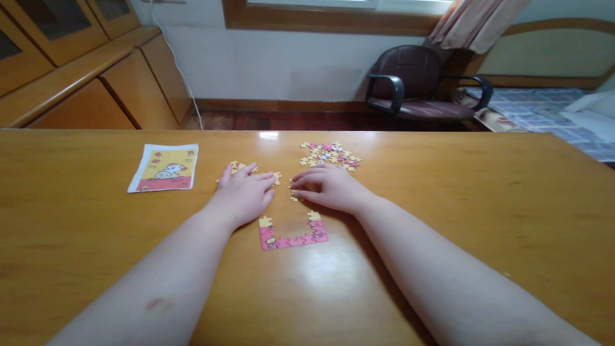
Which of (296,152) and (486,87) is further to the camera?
(486,87)

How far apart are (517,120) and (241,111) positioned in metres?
1.778

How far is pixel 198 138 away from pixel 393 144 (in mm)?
459

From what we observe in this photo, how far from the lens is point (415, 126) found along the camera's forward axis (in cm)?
169.8

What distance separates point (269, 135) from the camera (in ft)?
1.665

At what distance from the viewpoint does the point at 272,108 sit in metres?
1.803

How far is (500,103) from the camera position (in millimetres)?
1464

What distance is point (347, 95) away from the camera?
6.195 feet

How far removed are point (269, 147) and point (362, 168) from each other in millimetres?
208

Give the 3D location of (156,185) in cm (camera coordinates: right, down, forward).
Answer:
(-27.3, 3.1, 36.1)

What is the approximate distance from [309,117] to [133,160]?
1574mm

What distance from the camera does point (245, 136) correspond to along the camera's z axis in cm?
49.5

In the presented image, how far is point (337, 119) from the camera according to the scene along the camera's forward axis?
1.812 meters

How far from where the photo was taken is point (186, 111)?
147.8cm

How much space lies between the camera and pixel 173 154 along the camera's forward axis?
42.0 cm

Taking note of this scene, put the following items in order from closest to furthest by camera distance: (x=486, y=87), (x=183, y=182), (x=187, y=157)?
1. (x=183, y=182)
2. (x=187, y=157)
3. (x=486, y=87)

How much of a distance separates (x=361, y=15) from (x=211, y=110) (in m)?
1.345

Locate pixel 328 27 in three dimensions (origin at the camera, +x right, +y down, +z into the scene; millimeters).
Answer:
(131, -1229, 1325)

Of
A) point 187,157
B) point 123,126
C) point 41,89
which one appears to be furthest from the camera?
point 123,126

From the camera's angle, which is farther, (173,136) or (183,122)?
(183,122)

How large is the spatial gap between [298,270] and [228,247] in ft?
0.346

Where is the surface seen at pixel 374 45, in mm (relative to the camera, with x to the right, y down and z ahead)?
(465, -1201, 1531)

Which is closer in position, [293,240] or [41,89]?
[293,240]
